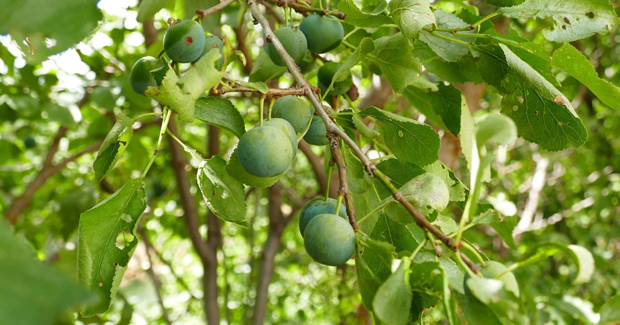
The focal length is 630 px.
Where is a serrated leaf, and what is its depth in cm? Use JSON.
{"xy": [105, 242], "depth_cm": 32.4}
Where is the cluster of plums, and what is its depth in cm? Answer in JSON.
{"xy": [177, 50], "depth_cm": 33.8}
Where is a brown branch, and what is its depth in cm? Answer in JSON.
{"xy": [342, 178], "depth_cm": 28.9}
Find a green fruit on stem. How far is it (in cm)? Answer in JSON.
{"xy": [264, 151], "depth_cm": 27.3}
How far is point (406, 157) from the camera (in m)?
0.329
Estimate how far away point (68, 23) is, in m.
0.258
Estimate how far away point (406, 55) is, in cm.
35.7
